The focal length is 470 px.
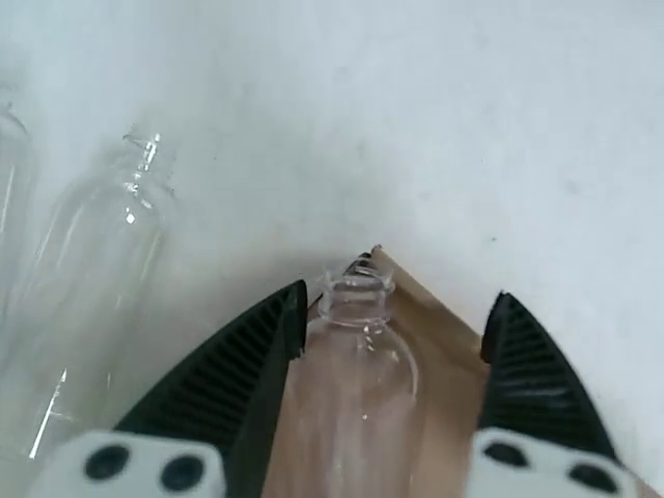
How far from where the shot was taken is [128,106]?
0.629 ft

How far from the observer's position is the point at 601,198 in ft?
0.616

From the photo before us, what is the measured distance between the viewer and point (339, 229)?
185 mm

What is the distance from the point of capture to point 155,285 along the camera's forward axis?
0.596 ft

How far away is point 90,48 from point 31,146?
0.048m

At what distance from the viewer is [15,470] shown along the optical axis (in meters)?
0.172

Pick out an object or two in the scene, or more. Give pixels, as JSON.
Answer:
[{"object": "clear topless bottle", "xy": [358, 336]}]

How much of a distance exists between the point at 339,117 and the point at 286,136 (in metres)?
0.023

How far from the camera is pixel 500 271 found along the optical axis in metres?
0.183

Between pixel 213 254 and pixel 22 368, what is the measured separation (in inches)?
3.24

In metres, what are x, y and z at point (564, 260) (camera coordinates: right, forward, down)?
(0.088, 0.184, 0.004)

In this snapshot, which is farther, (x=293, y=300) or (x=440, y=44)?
(x=440, y=44)

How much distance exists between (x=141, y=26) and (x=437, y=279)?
0.162 m

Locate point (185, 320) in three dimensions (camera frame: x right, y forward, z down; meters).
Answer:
(-0.060, 0.180, 0.027)

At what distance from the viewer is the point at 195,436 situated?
3.29 inches

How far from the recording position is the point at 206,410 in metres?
0.090

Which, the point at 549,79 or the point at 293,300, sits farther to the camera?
the point at 549,79
